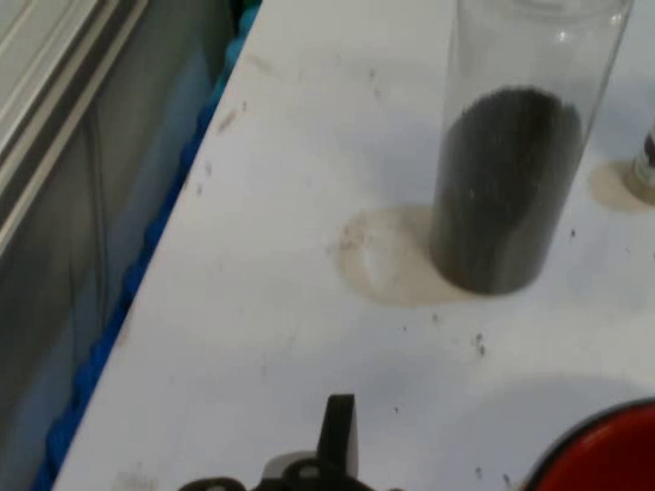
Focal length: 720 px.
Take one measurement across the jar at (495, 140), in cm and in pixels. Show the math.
Physical size: about 6.0 cm
Edges: (443, 135), (582, 149)
Size in the image = sqrt((582 - 443)^2 + (149 - 135)^2) = 140 px
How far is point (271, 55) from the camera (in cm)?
49.0
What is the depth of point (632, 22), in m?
0.51
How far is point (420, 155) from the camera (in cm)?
44.2
